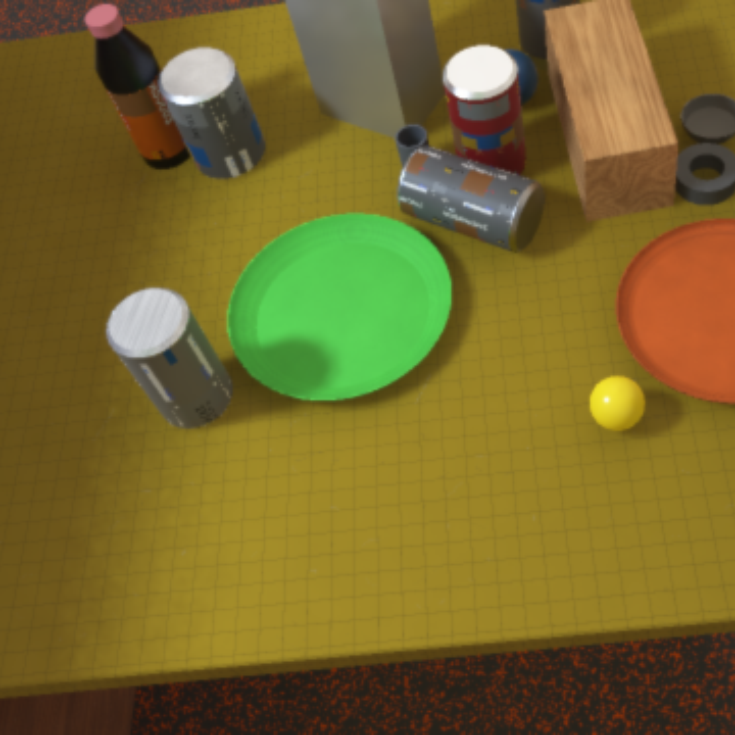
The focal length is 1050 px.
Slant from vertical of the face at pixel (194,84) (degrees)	89°
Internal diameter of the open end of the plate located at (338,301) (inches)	7.9 in
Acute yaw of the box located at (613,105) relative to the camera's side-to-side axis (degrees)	85°
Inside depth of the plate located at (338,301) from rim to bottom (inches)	0.6 in
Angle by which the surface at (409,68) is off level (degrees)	90°
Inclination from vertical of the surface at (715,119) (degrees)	89°
